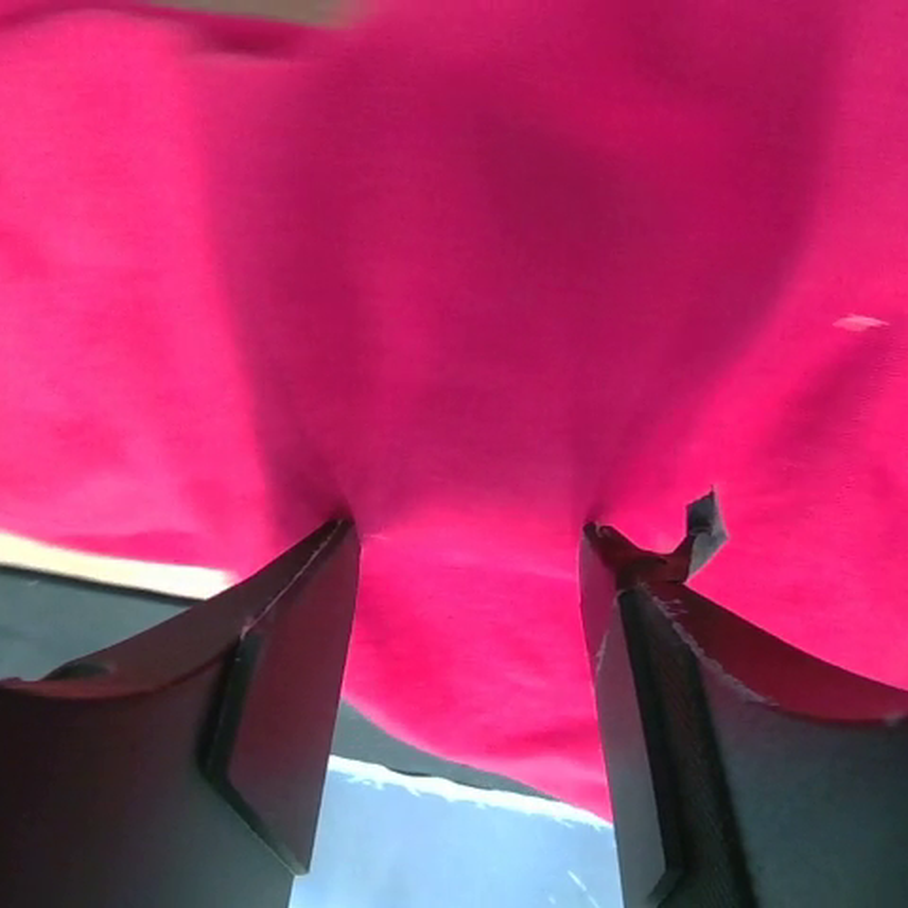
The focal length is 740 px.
Along where the gripper points, the separation between its tips and the cloth @ (473, 275) is 3.2cm.
